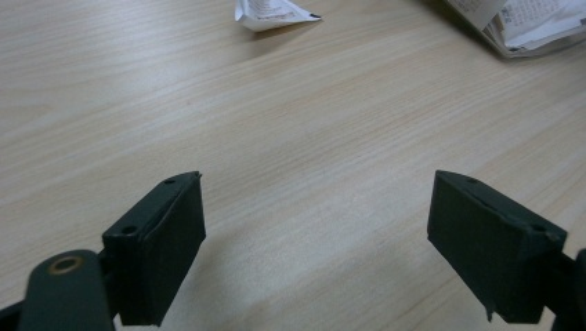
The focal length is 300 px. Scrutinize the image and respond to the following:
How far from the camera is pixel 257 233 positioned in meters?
0.117

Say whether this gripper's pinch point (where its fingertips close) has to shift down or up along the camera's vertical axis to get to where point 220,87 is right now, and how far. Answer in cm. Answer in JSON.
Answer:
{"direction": "up", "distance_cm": 5.0}

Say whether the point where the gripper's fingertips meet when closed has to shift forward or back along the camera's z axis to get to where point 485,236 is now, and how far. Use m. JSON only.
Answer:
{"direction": "back", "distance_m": 0.043}

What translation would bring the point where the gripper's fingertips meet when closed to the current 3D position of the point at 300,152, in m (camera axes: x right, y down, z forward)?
(-0.006, -0.014, 0.026)

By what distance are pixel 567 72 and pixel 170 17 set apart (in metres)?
0.257

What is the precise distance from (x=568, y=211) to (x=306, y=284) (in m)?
0.118

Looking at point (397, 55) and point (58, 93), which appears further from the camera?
point (397, 55)

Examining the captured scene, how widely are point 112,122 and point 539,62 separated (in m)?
0.253

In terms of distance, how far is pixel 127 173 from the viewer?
0.129 meters

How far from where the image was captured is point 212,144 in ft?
0.461

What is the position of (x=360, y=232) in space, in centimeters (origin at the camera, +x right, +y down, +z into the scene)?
(2.6, 2.6, 11.9)

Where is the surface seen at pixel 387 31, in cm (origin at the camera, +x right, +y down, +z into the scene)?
(6.4, -9.2, 20.3)

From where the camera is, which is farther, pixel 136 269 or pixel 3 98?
pixel 3 98

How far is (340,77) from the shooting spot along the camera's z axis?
0.172 m

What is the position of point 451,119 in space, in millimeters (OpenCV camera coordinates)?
(83, -24, 157)

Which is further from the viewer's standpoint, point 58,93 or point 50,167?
point 58,93

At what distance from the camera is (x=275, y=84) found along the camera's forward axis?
167mm

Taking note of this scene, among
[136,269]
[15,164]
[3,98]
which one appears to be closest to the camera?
[136,269]

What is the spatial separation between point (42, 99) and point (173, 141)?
0.252ft

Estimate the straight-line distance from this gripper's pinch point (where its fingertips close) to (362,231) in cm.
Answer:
2.6

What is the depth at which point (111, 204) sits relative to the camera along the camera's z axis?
4.75 inches

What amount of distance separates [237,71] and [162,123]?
5.3 centimetres

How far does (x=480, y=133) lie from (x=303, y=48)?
11.1 centimetres

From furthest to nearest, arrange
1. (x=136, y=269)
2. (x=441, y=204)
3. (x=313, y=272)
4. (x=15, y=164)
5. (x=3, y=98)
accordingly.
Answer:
(x=3, y=98) > (x=15, y=164) > (x=313, y=272) > (x=441, y=204) > (x=136, y=269)

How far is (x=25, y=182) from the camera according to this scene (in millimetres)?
125

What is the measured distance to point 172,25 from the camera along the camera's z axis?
0.196 meters

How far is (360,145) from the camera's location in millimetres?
144
